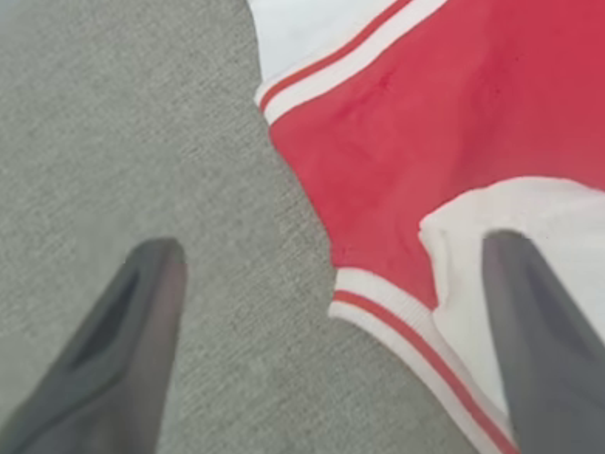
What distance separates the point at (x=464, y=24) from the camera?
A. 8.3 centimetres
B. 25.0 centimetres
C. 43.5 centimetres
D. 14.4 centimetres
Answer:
B.
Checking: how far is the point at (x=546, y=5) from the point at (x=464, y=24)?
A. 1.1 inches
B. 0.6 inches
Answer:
A.
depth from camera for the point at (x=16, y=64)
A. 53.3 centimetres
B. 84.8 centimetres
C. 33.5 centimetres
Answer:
C.
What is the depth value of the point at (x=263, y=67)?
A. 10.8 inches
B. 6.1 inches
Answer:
A.
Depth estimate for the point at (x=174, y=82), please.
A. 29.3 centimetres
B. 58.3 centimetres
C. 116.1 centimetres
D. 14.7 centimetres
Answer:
A.
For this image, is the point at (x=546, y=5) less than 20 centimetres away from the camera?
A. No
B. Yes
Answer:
A.
